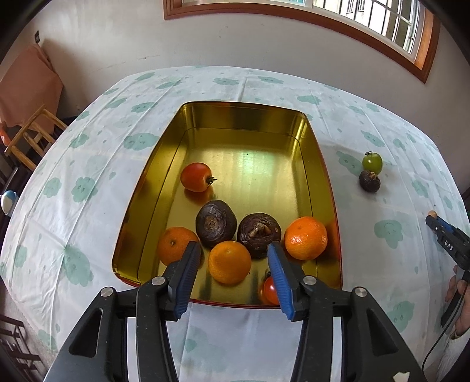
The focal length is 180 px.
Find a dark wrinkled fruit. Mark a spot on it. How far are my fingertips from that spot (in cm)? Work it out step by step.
Where the fingertips would meet: pixel (233, 247), depth: about 13.1 cm
Dark wrinkled fruit: pixel (216, 222), depth: about 14.8 cm
Ahead = object depth - fingertip depth = 14.8 - 13.1 = 1.7 cm
Right of the fingertips: about -1.4 cm
Down from the fingertips: about -1.6 cm
Distance = sqrt(ahead^2 + right^2 + down^2) = sqrt(1.7^2 + (-1.4)^2 + (-1.6)^2) = 2.7 cm
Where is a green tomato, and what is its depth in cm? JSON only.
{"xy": [372, 162], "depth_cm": 20.6}
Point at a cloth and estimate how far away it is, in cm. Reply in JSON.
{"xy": [79, 183], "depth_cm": 20.1}
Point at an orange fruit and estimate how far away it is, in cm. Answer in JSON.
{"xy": [305, 239], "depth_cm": 13.8}
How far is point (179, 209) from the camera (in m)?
0.18
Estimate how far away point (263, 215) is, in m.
0.16
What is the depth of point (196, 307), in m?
0.13
